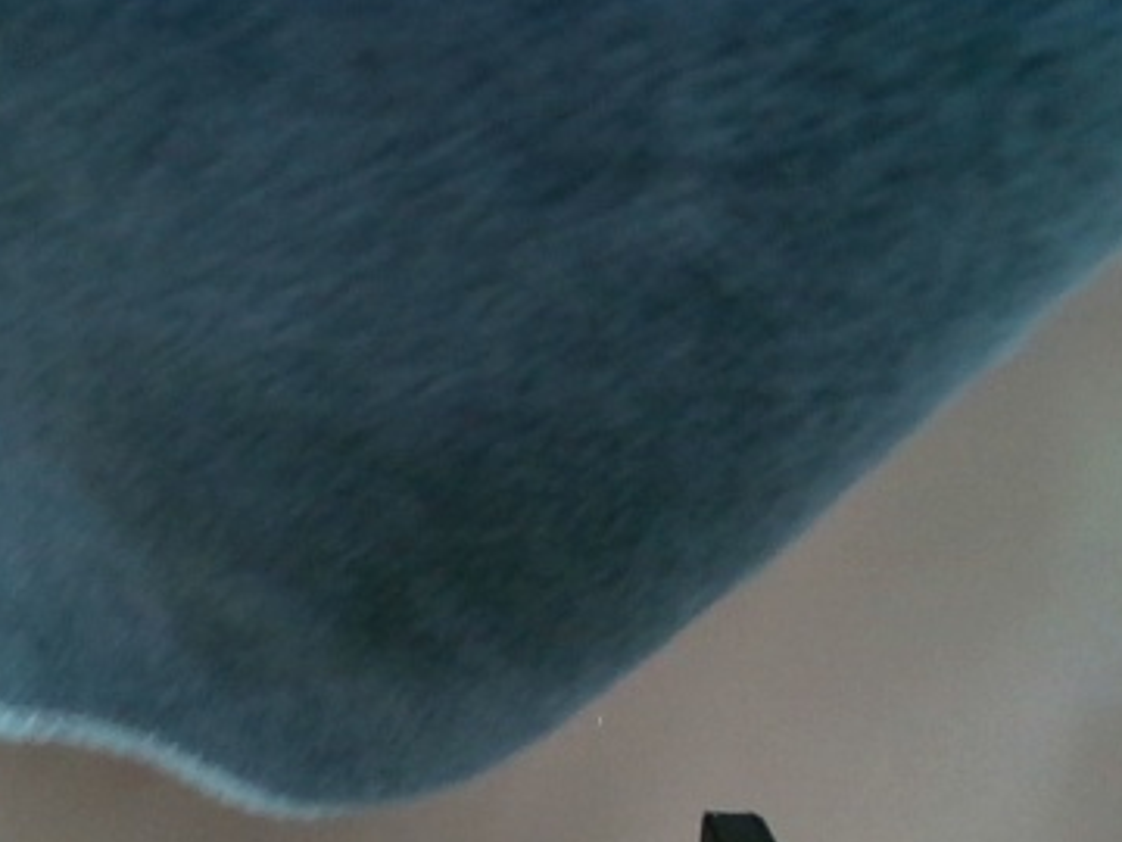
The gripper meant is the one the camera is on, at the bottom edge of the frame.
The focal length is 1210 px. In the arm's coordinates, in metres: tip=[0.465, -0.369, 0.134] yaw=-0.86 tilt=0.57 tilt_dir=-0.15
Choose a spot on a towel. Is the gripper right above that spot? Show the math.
Towel: at (341, 141)
Going straight down, the gripper lands at: (125, 793)
Error right in the image ≈ -0.024 m (measured in the arm's xy plane; from this camera angle, the point appears right of the landing spot)
Error up in the image ≈ 0.071 m
Image right, in the arm's axes = (cos(yaw), sin(yaw)) = (cos(-0.86), sin(-0.86)) = (0.652, -0.758)
Image up, in the arm's axes = (-sin(yaw), cos(yaw)) = (0.758, 0.652)
Move = error right × image right + error up × image up = -0.024 × (0.652, -0.758) + 0.071 × (0.758, 0.652) = (0.038, 0.064) m
New position = tip + move = (0.465, -0.369) + (0.038, 0.064) = (0.503, -0.305) m
Length of the move = √(0.038² + 0.064²) = 0.074 m
Lined up (within 0.02 m)? 0.074 ≥ 0.02, so no
